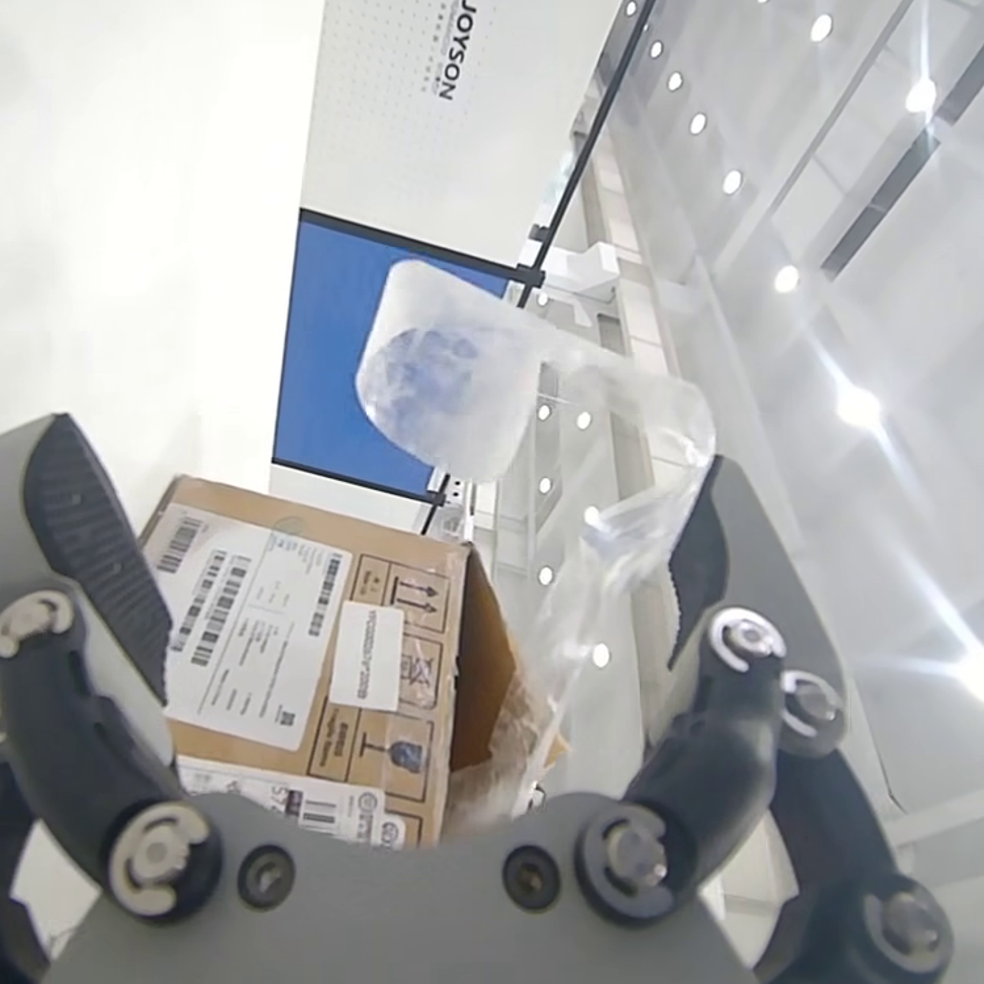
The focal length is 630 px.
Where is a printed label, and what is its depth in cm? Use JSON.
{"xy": [338, 809], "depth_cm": 23.2}
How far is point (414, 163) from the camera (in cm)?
226.3
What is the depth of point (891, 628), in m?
4.375
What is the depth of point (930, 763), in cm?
397.9
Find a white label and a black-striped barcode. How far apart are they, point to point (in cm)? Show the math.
White label: pixel (372, 631), depth ≈ 28.9 cm
Black-striped barcode: pixel (238, 564), depth ≈ 29.7 cm
Difference in the image plane ≈ 7.0 cm
Depth difference = 29.7 - 28.9 = 0.8 cm
Distance = sqrt(difference in the image plane^2 + depth difference^2) = sqrt(7.0^2 + 0.8^2) = 7.0 cm
